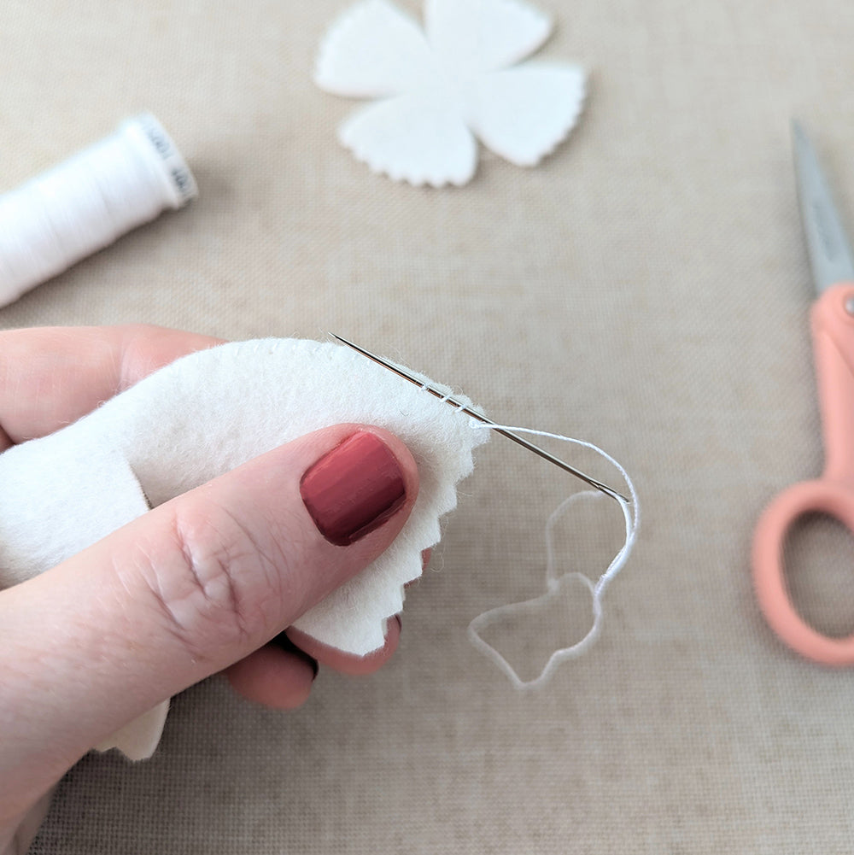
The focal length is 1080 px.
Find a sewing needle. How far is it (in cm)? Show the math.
Pixel: (487, 419)
Edges: (332, 332), (628, 500)
Span in the image = √((628 - 332)² + (500 - 332)²) = 340 px
Real span ≈ 4.1 cm
Depth = focal length × real span / span in the image = 1080 × 4.1 / 340 = 13.0 cm
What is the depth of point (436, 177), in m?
0.196
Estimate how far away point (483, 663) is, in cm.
16.8
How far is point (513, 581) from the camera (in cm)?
17.1
